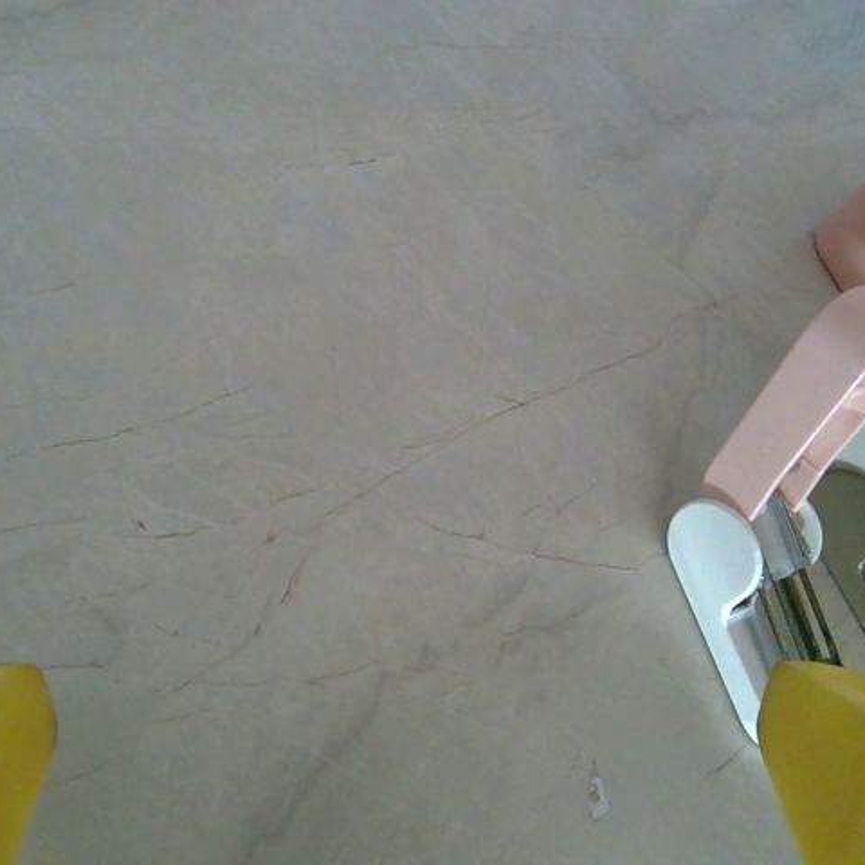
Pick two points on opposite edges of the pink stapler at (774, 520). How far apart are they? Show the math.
Physical size: about 9.7 cm
Edges: (726, 690), (840, 295)
Apparent size = sqrt((840 - 726)^2 + (690 - 295)^2) = 411 px
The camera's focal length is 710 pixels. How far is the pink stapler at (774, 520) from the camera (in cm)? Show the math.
Depth = focal length * physical size / apparent size = 710 * 9.7 / 411 = 16.8 cm
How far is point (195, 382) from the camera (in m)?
0.151
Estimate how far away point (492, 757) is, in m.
0.145
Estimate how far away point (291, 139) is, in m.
0.189
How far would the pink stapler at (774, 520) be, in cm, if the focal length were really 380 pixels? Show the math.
Depth = focal length * physical size / apparent size = 380 * 9.7 / 411 = 9.0 cm
